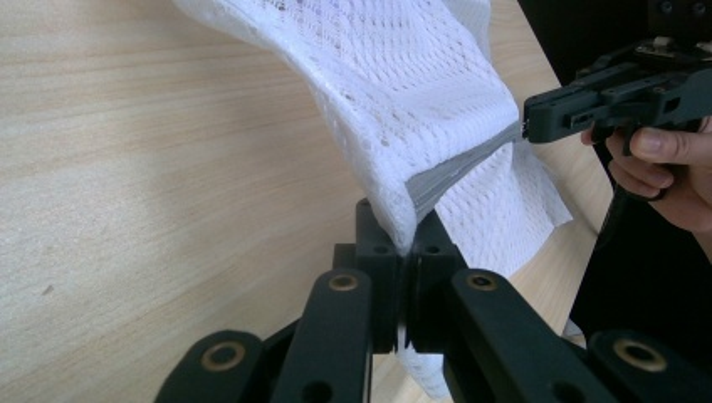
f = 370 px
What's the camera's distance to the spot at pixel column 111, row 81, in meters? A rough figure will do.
Around 0.11 m
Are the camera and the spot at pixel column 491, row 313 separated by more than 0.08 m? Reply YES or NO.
NO
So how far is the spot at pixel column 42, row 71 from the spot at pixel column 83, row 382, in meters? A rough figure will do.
Around 0.09 m
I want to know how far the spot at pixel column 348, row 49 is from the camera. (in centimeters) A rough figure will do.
Around 17 cm
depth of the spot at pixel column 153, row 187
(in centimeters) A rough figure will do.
Around 11 cm
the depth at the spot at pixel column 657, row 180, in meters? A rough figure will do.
Around 0.24 m
